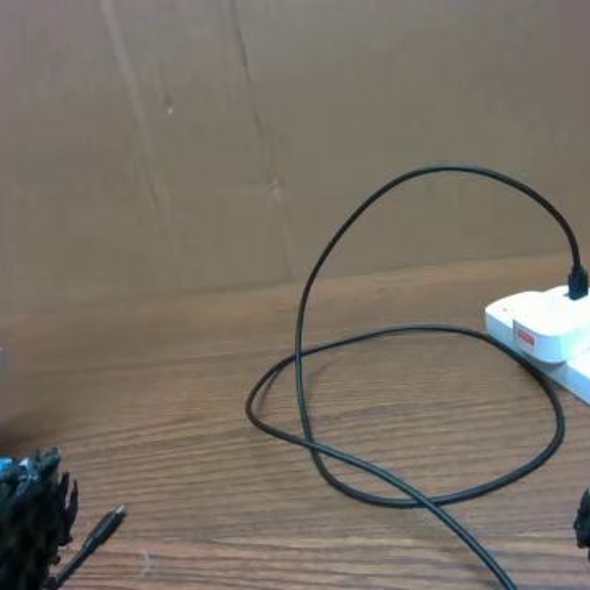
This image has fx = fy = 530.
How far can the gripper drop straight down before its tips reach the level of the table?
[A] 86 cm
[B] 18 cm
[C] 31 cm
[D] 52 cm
[B] 18 cm
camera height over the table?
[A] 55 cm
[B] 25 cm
[B] 25 cm
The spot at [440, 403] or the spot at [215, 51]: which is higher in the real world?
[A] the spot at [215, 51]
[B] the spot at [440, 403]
[A] the spot at [215, 51]
